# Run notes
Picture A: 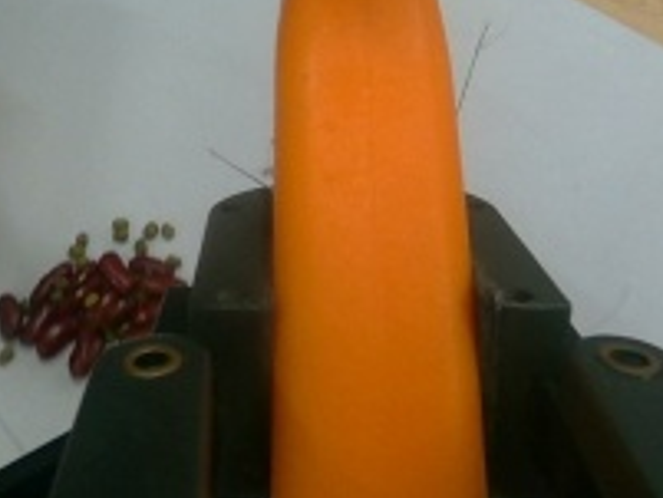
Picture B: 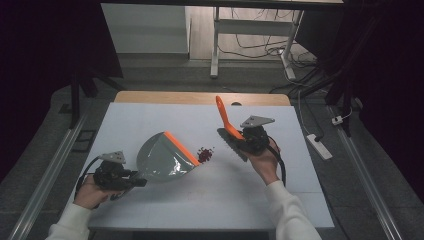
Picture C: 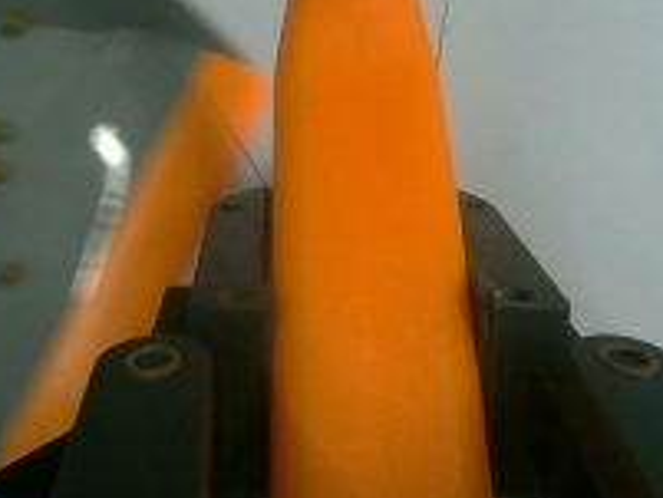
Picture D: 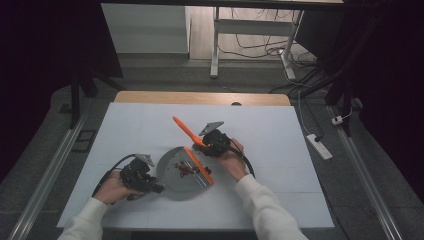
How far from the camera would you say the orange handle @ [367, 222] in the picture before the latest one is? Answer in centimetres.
8.6 centimetres
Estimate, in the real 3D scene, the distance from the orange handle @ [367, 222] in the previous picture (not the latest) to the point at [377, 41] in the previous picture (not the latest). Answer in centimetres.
2.7 centimetres
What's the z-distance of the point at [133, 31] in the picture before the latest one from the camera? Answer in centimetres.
16.4 centimetres
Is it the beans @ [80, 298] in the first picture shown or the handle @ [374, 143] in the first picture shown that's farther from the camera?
the beans
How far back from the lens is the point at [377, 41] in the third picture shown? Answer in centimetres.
9.6 centimetres
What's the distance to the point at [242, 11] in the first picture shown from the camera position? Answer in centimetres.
31.1 centimetres
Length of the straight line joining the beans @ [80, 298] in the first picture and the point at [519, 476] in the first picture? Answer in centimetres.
17.1 centimetres
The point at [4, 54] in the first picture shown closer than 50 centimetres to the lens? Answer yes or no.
yes
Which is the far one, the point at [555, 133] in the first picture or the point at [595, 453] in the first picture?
the point at [555, 133] in the first picture
